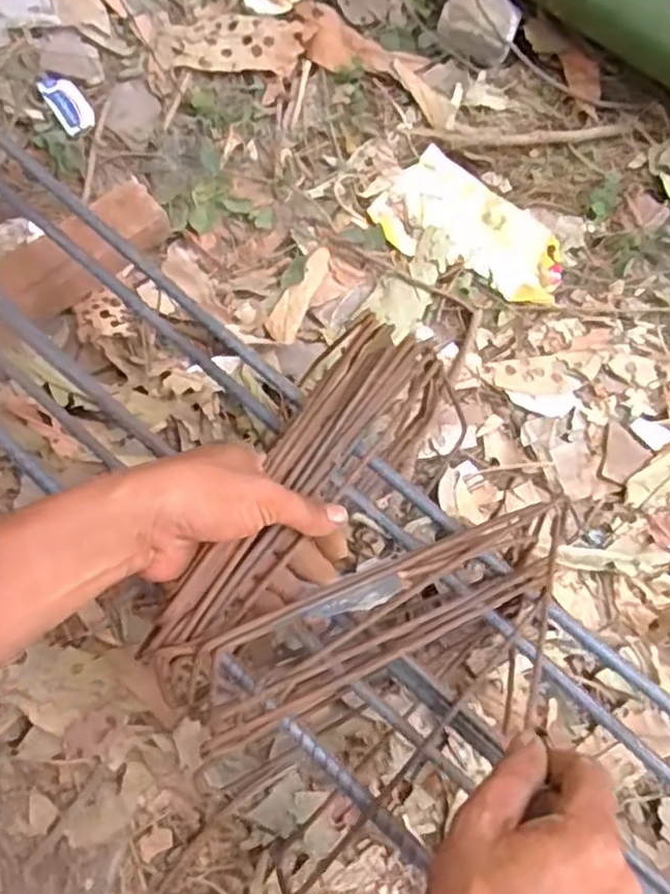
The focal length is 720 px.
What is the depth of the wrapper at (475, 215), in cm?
69.4
